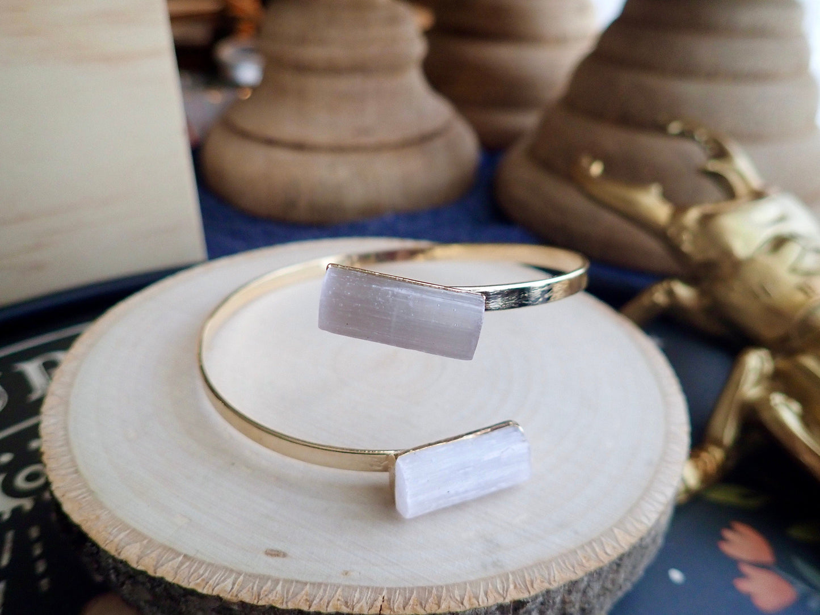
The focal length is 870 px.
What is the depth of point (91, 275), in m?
0.196
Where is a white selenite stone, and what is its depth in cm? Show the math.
Position in the image: (401, 312)
Endpoints: (322, 296), (480, 329)
Span in pixels = sqrt((480 - 322)**2 + (329 - 296)**2) = 161 px
Actual span ~ 2.4 cm
Depth = focal length * actual span / span in pixels = 870 * 2.4 / 161 = 13.0 cm
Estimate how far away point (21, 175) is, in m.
0.177
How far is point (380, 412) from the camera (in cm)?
14.5
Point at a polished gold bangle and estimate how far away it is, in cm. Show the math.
Position in the image: (488, 293)
Endpoints: (217, 408), (584, 257)
Span in pixels = sqrt((584 - 217)**2 + (408 - 257)**2) = 397 px
Actual span ~ 6.5 cm
Depth = focal length * actual span / span in pixels = 870 * 6.5 / 397 = 14.2 cm
